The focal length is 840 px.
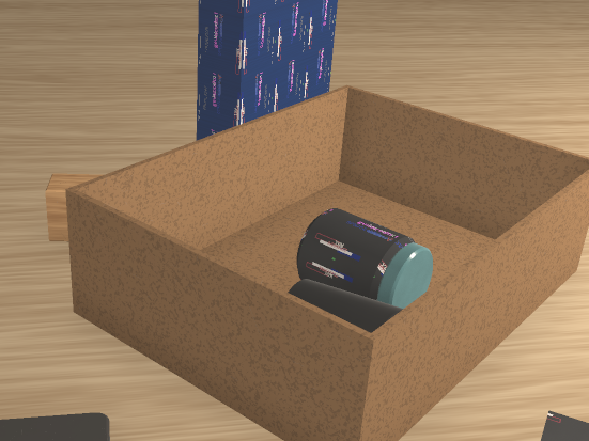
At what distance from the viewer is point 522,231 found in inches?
26.76

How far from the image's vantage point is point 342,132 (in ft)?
3.225

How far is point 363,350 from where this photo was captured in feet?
1.738

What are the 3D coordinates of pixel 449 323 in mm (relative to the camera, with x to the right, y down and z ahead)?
(113, 75, 619)

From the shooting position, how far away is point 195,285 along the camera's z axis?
614 mm

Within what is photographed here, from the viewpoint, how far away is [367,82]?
136.7 cm

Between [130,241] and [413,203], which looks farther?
[413,203]

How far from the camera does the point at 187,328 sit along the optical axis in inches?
25.08

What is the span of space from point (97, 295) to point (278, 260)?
0.663 ft

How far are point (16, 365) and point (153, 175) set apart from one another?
20.3 cm

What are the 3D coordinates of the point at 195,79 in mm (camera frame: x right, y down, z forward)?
(-157, -223, 1324)

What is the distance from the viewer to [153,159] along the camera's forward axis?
2.437ft

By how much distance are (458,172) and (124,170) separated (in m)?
0.372

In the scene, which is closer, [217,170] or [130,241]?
[130,241]

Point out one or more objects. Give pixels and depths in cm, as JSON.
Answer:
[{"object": "box", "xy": [265, 18], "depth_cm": 89.0}, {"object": "jar", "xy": [363, 258], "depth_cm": 71.9}]

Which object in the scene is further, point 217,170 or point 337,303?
point 217,170

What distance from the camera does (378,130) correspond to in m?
0.952

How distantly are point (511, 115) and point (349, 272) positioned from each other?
2.114 feet
